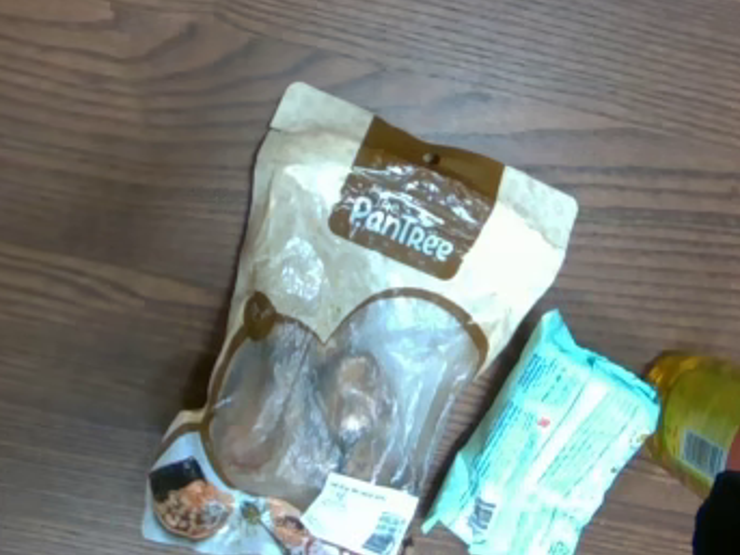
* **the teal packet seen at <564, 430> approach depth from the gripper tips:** 0.198 m
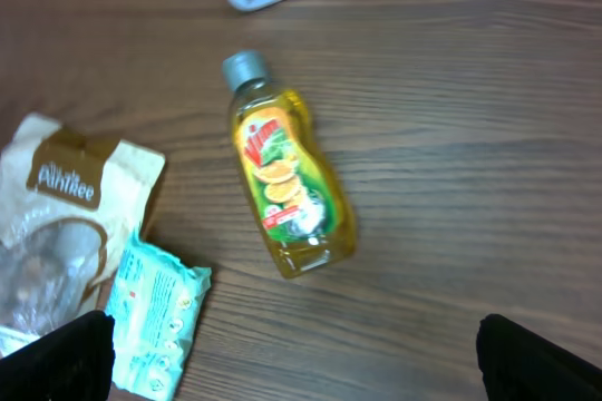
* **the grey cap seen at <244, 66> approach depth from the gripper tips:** 0.204 m
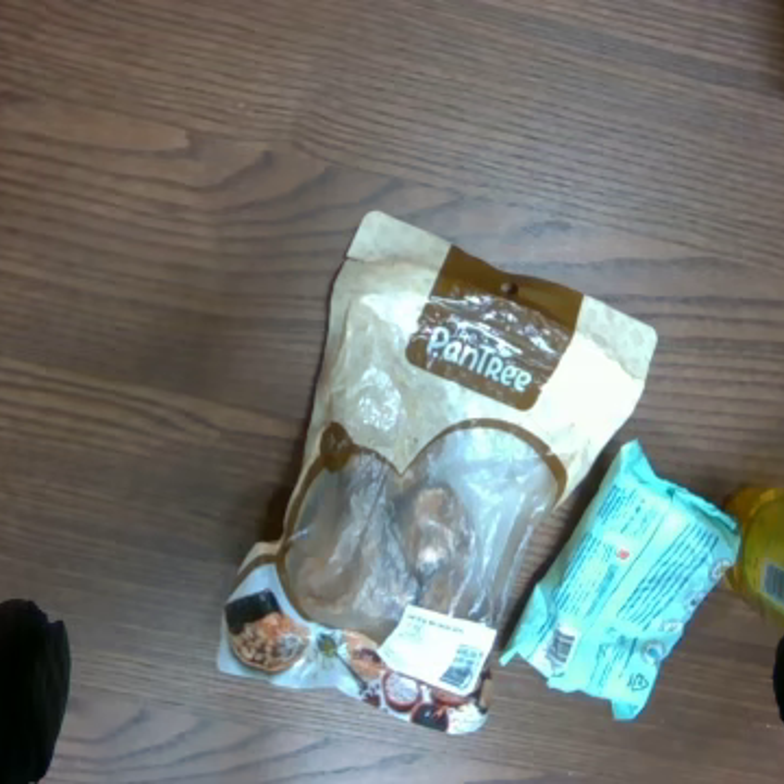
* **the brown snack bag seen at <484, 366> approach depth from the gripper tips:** 0.238 m
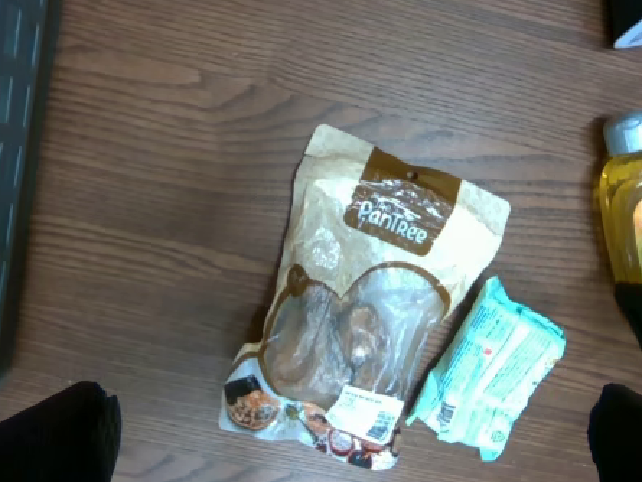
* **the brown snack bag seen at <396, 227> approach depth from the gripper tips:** 0.238 m
